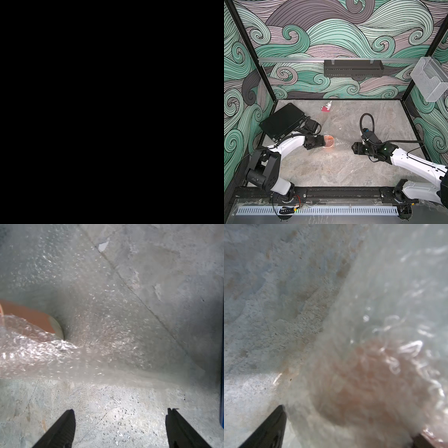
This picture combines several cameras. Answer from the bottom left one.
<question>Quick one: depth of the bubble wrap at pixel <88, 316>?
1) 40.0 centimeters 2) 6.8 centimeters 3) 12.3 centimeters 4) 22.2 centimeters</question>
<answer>4)</answer>
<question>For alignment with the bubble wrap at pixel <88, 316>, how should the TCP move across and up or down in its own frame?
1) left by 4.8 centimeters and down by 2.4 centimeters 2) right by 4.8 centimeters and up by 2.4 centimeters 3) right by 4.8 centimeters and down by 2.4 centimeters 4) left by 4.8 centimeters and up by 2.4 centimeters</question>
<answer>4)</answer>
